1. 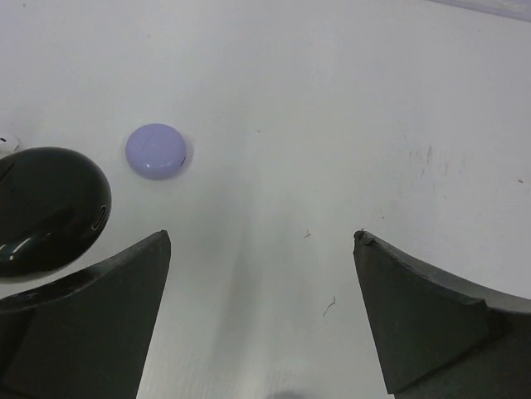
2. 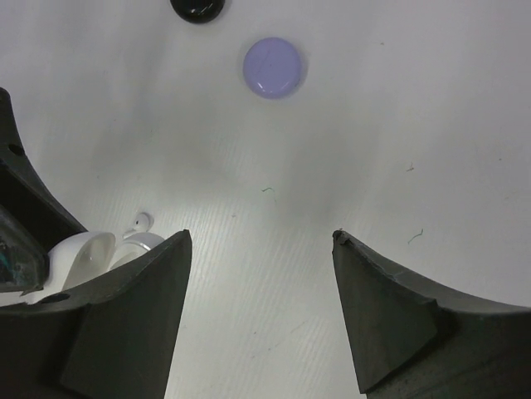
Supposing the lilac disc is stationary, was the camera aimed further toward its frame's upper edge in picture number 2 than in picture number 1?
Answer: No
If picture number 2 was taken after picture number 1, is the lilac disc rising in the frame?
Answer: Yes
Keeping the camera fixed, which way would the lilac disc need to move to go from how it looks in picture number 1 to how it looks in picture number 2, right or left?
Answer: Right
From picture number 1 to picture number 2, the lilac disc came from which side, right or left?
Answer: Left
